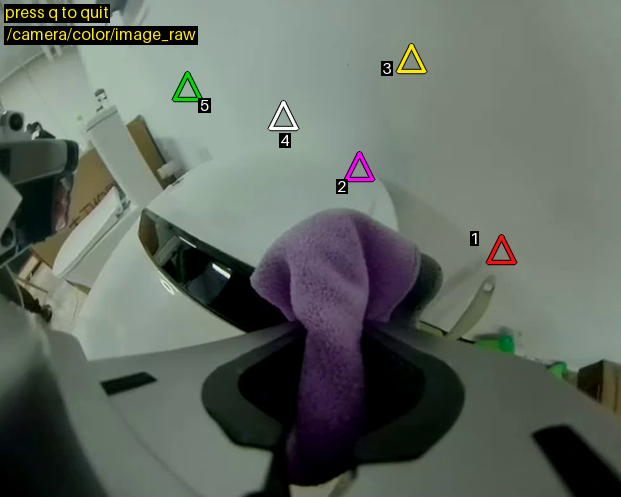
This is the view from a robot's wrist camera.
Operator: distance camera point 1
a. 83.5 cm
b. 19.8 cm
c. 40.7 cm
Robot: b. 19.8 cm
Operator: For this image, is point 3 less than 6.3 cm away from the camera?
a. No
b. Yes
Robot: a. No
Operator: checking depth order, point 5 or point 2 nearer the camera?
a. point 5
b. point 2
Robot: b. point 2
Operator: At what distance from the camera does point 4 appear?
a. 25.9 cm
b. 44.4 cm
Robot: a. 25.9 cm
